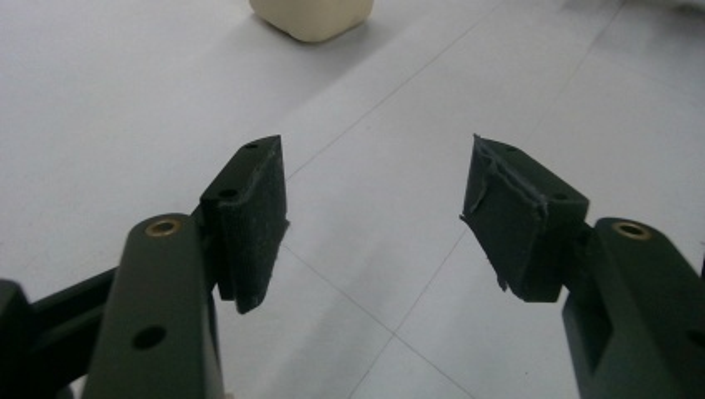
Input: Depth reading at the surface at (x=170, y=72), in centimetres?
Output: 24.2 cm
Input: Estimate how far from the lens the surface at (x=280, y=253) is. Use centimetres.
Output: 17.1 cm
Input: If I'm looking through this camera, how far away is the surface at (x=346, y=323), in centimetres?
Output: 15.5 cm
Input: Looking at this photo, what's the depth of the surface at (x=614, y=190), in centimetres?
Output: 21.7 cm
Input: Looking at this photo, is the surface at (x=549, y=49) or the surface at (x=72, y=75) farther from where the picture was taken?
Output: The surface at (x=549, y=49)
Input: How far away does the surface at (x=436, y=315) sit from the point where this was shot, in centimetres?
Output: 16.1 cm
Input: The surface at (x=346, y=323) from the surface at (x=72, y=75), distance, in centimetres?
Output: 23.5 cm
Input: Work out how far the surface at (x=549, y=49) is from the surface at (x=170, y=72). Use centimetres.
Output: 30.2 cm
